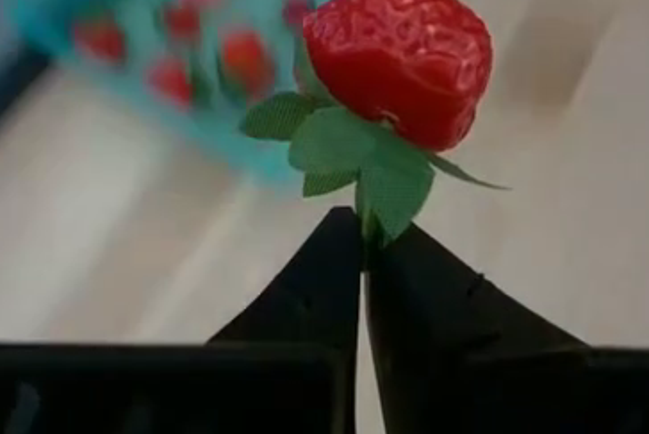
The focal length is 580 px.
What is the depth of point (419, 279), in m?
0.075
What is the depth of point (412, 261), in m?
0.081
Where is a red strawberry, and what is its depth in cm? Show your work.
Position in the image: (400, 43)
Opposite edges: (321, 7), (484, 92)
Size in pixels = √((484 − 321)² + (92 − 7)²) = 184 px
Physical size ≈ 3.2 cm
Depth = focal length × physical size ÷ size in pixels = 580 × 3.2 ÷ 184 = 10.1 cm
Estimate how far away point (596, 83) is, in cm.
34.0
